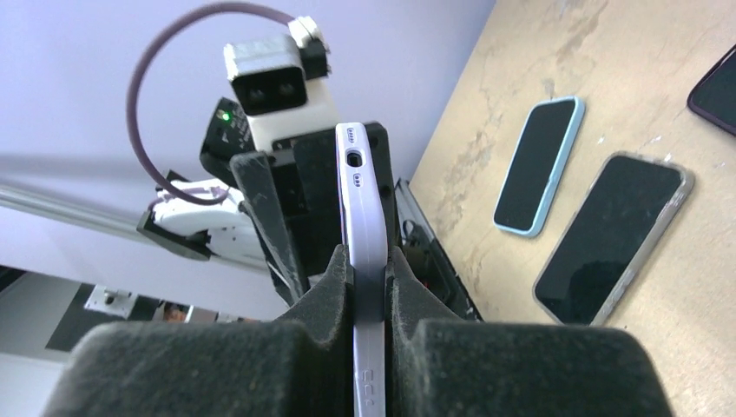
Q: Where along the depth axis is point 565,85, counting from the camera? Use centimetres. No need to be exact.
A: 42 centimetres
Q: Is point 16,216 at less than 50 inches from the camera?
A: yes
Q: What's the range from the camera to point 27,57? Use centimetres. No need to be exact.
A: 64 centimetres
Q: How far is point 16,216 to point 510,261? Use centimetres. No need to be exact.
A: 113 centimetres
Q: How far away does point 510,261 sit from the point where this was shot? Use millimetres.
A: 417 millimetres
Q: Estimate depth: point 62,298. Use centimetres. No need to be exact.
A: 311 centimetres
